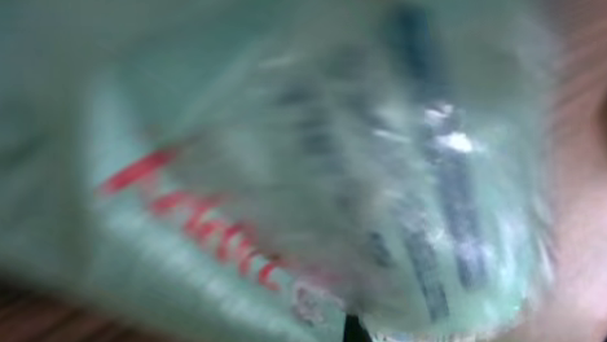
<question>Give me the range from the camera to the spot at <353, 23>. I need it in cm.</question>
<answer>About 8.6 cm.</answer>
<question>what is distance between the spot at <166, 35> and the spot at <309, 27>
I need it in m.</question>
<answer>About 0.027 m.</answer>
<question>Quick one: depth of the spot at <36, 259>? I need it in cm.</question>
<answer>About 6.4 cm.</answer>
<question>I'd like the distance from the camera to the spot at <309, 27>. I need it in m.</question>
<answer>About 0.080 m.</answer>
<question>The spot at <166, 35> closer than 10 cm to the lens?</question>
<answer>Yes.</answer>
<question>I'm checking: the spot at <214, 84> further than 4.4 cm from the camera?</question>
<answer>Yes.</answer>
